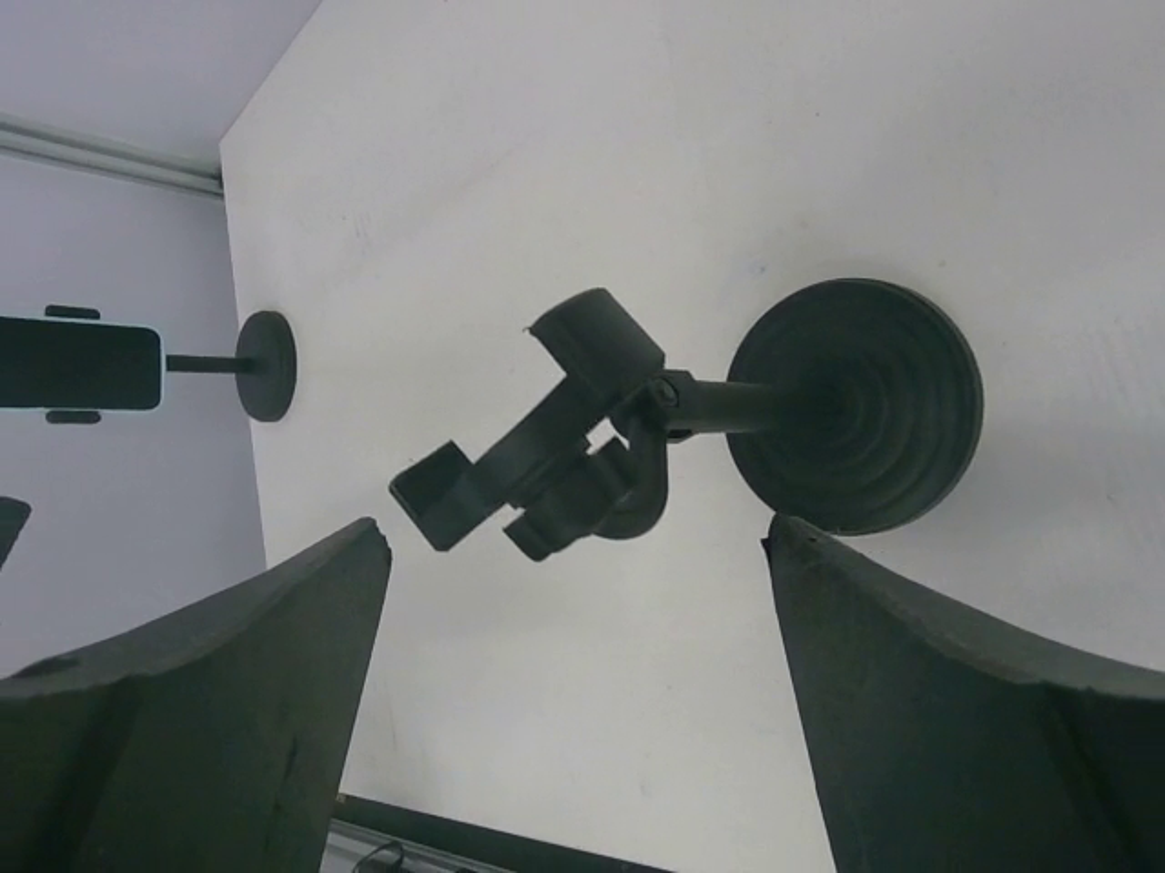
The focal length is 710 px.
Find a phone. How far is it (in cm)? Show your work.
Location: (59, 362)
Edge pixels: (80, 409), (83, 320)
Size in the image = √((83 − 80)² + (409 − 320)²) = 89 px
Actual size ≈ 7.2 cm
Distance from the camera = focal length × actual size ÷ size in the image = 710 × 7.2 ÷ 89 = 57.4 cm
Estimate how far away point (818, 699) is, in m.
0.118
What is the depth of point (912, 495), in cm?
28.5
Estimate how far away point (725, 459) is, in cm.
35.8
